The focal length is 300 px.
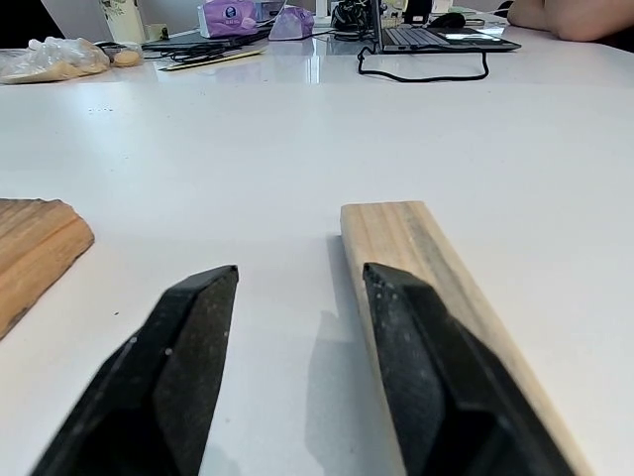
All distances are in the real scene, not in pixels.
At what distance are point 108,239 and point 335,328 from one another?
0.493 feet

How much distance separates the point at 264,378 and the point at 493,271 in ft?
0.40

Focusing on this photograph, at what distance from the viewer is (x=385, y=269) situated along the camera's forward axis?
0.09 metres

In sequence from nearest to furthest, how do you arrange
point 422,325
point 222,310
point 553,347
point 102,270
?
point 422,325, point 222,310, point 553,347, point 102,270

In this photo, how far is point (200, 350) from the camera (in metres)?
0.07

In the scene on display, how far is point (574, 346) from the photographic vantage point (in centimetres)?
11.8

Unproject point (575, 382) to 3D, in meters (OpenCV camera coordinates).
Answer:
(0.095, 0.046, 0.108)

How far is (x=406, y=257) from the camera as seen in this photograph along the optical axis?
0.13 metres

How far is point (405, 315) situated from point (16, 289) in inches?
6.66

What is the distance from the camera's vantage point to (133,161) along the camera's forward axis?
26.1 cm

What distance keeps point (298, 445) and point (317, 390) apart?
0.02 meters

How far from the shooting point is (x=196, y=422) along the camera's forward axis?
0.225ft

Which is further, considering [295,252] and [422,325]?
[295,252]

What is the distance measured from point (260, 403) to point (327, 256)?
8.0cm

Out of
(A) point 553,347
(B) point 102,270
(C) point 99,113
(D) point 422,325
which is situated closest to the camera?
(D) point 422,325

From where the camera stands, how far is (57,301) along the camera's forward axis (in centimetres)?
15.0

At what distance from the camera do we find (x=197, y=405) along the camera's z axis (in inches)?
2.72

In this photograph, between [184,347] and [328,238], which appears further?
[328,238]

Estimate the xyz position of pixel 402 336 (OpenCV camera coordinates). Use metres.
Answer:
(0.021, 0.019, 0.069)

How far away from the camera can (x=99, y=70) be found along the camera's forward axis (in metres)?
0.54

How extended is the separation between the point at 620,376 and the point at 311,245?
5.42 inches

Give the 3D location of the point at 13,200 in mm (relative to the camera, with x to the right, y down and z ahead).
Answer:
(-166, -30, 166)

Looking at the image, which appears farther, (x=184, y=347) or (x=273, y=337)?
(x=273, y=337)
